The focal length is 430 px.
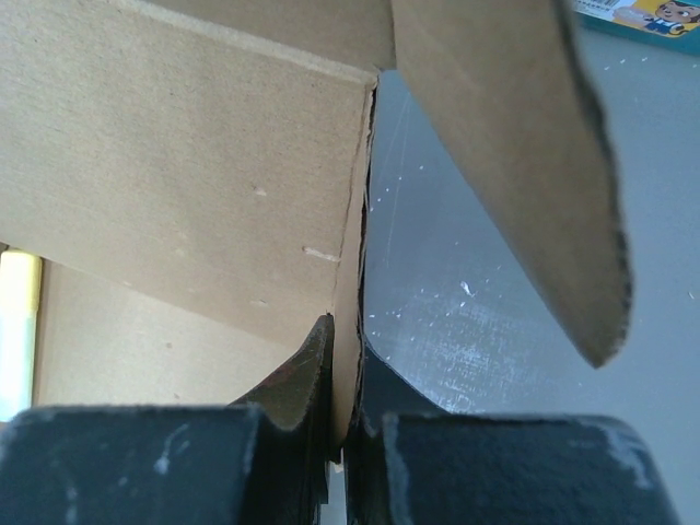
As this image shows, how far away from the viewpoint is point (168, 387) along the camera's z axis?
29.4cm

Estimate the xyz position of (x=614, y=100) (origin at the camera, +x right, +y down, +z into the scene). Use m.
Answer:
(0.177, -0.111, 0.284)

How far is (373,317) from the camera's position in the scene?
0.290 meters

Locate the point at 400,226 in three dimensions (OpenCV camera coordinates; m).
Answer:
(0.034, -0.027, 0.290)

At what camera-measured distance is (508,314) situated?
0.284 meters

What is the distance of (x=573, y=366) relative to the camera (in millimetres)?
281

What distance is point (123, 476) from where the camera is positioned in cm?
3.0

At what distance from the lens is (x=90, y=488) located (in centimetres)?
3.0

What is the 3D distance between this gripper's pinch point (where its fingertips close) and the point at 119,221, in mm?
97

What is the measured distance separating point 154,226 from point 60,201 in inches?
1.70

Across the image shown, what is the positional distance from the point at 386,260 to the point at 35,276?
0.792 ft

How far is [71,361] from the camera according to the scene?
0.980ft

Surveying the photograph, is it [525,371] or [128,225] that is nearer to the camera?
[128,225]

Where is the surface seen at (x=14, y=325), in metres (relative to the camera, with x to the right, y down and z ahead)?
(-0.225, 0.040, 0.284)

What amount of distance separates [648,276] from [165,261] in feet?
0.959

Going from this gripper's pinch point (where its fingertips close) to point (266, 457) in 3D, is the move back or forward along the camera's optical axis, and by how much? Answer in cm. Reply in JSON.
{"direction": "back", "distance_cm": 11.5}

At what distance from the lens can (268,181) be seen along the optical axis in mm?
119

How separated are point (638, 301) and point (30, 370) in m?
0.416

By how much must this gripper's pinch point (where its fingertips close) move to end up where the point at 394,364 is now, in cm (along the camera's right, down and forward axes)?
(3.3, 4.6, 13.9)

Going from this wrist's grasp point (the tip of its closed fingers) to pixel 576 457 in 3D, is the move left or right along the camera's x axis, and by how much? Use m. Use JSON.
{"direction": "right", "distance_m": 0.021}

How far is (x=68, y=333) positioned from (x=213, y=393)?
11.3cm

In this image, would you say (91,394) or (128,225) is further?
(91,394)

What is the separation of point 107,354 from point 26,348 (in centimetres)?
5.3

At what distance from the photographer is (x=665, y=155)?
11.06 inches

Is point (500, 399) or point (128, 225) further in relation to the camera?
point (500, 399)
